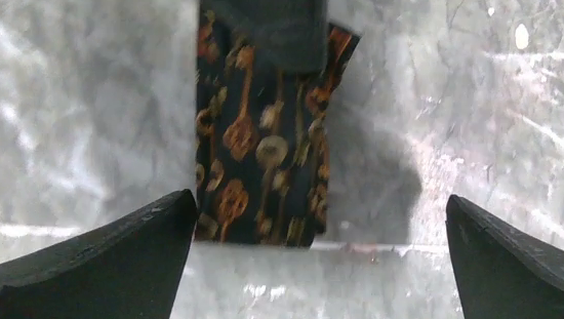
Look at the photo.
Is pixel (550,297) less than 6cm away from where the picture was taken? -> no
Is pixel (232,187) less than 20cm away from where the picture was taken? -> yes
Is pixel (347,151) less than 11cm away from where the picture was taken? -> no
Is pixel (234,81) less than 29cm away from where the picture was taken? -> yes
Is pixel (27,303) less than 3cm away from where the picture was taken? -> no
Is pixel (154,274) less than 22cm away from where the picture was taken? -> yes
